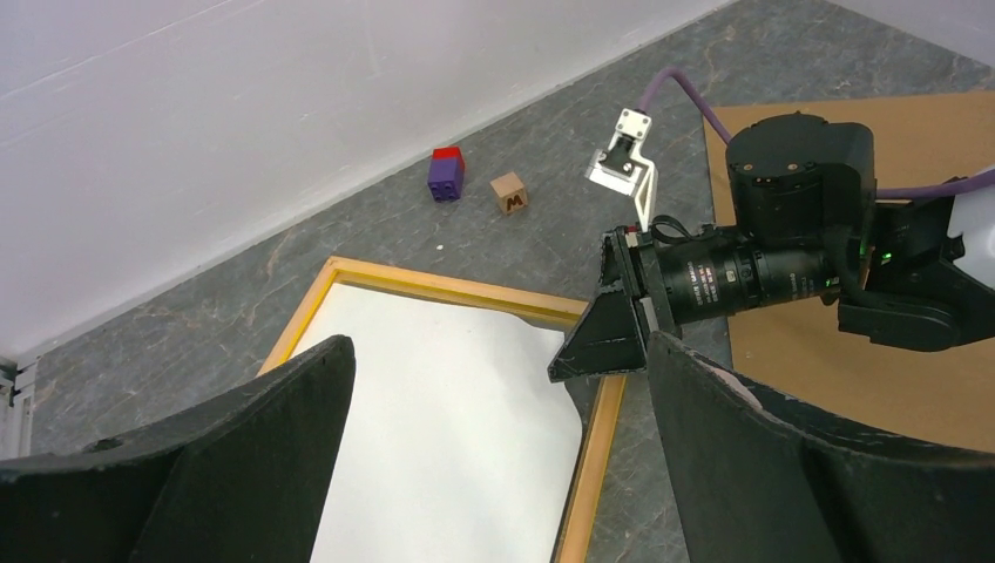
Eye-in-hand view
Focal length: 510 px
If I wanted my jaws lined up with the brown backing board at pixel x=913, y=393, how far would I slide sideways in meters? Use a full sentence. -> In the left-right direction, the brown backing board at pixel x=913, y=393 is displaced from the claw by 0.315 metres to the right.
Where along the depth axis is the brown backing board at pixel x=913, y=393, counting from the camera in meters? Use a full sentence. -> The estimated depth of the brown backing board at pixel x=913, y=393 from the camera is 0.385 metres.
